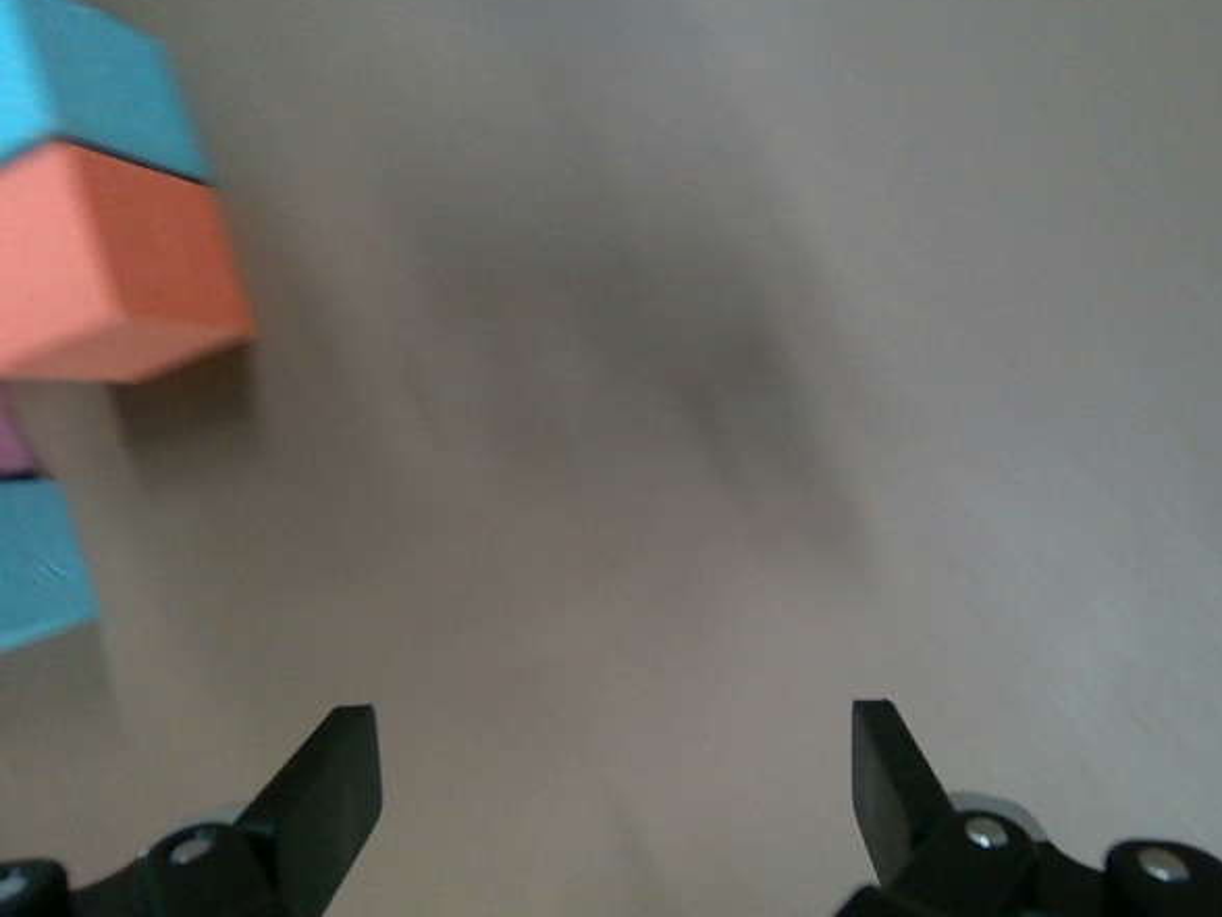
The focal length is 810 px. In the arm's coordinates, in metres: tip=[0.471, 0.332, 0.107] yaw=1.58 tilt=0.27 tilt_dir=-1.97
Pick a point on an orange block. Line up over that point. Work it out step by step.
Orange block: pixel (104, 263)
Going straight down, the gripper lands at: (716, 592)
Offset right in the image ~ -0.190 m
Offset up in the image ~ 0.112 m
Image right, in the arm's axes = (cos(yaw), sin(yaw)) = (cos(1.58), sin(1.58)) = (-0.009, 1.000)
Image up, in the arm's axes = (-sin(yaw), cos(yaw)) = (-1.000, -0.009)
Move = offset right * image right + offset up * image up = -0.190 * (-0.009, 1.000) + 0.112 * (-1.000, -0.009) = (-0.110, -0.191) m
Goal = tip + move = (0.471, 0.332) + (-0.110, -0.191) = (0.361, 0.141) m
Distance to move = sqrt((-0.110)**2 + (-0.191)**2) = 0.220 m
Already lined up (within 0.02 m)? 0.220 >= 0.02, so no
